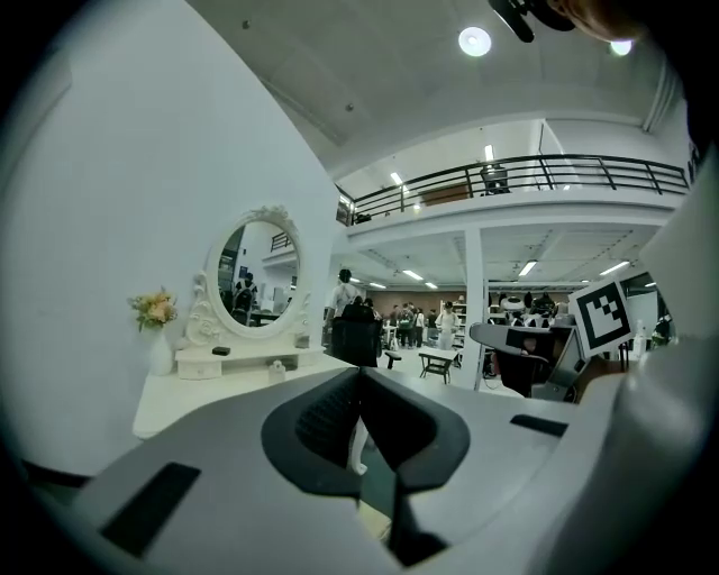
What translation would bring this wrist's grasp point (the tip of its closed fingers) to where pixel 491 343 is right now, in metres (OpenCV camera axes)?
(0.147, 0.016, 0.055)

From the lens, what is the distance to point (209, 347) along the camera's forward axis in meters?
0.591

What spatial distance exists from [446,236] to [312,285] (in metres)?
2.537

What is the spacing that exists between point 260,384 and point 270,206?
88.3cm

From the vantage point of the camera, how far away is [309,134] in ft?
13.524

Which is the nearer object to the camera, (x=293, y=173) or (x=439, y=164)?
(x=293, y=173)

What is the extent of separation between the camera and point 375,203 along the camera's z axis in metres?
3.940

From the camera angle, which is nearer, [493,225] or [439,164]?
[493,225]

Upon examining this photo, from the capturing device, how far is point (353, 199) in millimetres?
4255

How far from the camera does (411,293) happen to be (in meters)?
6.465

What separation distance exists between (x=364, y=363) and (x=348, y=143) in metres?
5.993

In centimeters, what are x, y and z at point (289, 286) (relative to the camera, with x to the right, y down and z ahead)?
(-43.3, 1.5, 100.2)

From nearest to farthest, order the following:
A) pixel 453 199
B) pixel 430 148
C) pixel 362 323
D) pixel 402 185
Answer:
pixel 362 323, pixel 453 199, pixel 402 185, pixel 430 148

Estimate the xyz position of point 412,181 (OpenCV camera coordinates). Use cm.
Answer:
(116.2, -225.7, 329.0)

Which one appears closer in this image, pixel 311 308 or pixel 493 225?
pixel 311 308

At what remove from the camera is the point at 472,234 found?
86.77 inches

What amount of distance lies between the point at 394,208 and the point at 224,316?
11.848ft

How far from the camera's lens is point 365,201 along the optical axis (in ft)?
13.750

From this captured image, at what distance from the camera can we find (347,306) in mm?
1923

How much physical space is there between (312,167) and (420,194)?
8.851ft

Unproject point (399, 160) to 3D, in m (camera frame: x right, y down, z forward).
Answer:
(1.230, -3.862, 4.501)

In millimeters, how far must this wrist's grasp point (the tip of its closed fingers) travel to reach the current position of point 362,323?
1795

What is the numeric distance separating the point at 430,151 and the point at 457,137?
0.863m

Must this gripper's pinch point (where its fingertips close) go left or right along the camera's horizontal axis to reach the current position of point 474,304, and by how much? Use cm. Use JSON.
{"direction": "right", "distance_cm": 159.6}

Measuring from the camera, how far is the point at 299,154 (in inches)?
39.35

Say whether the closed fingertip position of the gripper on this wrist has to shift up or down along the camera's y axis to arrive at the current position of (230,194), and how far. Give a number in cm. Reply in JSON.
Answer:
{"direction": "up", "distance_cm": 50.5}

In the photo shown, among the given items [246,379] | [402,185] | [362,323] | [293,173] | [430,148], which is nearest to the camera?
[246,379]
